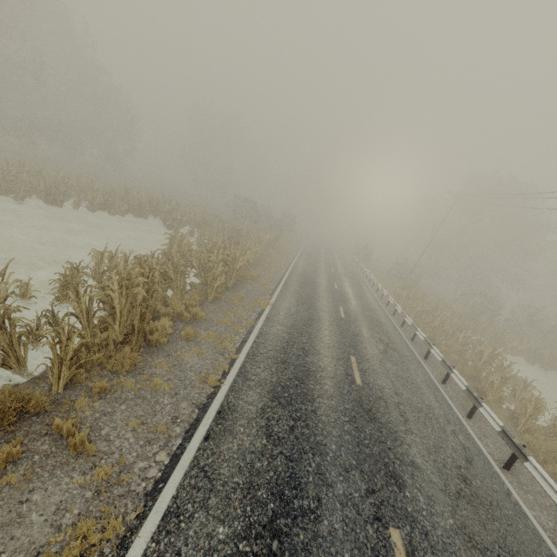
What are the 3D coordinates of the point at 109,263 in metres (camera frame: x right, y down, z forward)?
(-6.06, -0.55, 9.97)

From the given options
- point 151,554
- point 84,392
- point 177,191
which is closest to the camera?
point 151,554

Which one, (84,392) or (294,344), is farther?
(294,344)

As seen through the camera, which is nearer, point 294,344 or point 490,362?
point 294,344

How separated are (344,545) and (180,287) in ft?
29.8

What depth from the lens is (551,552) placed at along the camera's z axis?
5379mm

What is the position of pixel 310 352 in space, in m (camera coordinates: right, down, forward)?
(1.08, 2.53, 9.47)

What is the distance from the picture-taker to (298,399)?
6.96 meters

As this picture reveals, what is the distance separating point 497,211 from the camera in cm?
3362

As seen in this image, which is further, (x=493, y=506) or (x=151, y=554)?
(x=493, y=506)

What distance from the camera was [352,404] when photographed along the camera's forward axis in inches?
295

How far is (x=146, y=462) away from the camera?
4.55 meters

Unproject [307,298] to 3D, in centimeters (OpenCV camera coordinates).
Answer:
(160, 112, 1527)

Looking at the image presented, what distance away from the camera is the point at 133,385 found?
19.3 feet

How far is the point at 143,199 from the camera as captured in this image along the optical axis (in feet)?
81.4

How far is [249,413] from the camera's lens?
19.8 feet

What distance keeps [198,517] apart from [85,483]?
1709 mm

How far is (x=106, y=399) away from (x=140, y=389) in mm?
648

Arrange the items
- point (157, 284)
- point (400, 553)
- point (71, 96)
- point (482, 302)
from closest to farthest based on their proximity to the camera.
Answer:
point (400, 553)
point (157, 284)
point (482, 302)
point (71, 96)

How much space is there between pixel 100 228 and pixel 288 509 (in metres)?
19.2

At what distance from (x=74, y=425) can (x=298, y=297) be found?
37.6 ft

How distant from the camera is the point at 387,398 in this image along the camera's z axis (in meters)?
8.40

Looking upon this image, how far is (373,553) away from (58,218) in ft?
68.6
